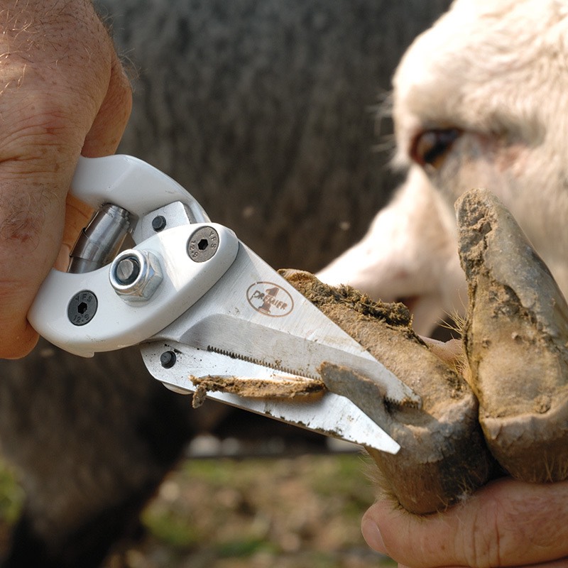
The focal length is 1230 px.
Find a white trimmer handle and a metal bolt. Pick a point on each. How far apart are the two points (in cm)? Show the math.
White trimmer handle: at (164, 246), depth ~ 32.4 cm
Metal bolt: at (135, 275), depth ~ 31.5 cm
Gap in the image plane ~ 1.0 cm
Depth gap = 32.4 - 31.5 = 0.9 cm
Distance = sqrt(gap in the image plane**2 + depth gap**2) = sqrt(1.0**2 + 0.9**2) = 1.3 cm
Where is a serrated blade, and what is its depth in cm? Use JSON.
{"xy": [275, 341], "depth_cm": 30.6}
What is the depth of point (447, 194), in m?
0.481
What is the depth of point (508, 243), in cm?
29.4
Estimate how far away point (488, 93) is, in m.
0.441
